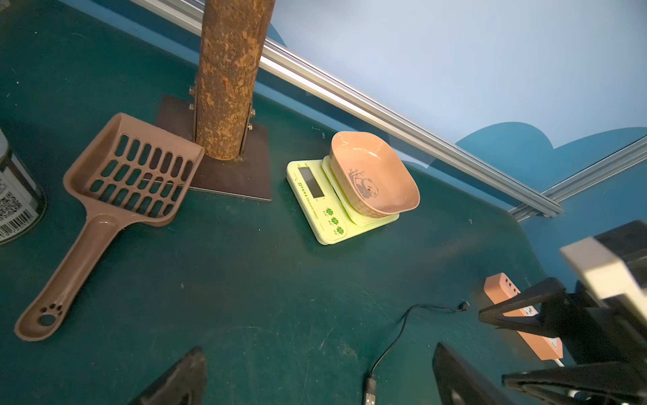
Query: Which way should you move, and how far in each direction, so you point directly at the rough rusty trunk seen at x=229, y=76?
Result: Roughly 8.5cm left and 10.3cm up.
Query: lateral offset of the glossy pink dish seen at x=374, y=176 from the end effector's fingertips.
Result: About 8.9cm right, I think.
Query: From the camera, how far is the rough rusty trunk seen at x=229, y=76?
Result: About 21.5cm from the camera.
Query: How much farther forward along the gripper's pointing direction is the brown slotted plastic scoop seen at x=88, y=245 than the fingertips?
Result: About 9.1cm.
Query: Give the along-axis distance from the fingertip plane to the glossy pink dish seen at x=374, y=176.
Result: That'd be 29.3cm.
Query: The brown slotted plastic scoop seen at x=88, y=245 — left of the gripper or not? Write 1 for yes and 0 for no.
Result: 1
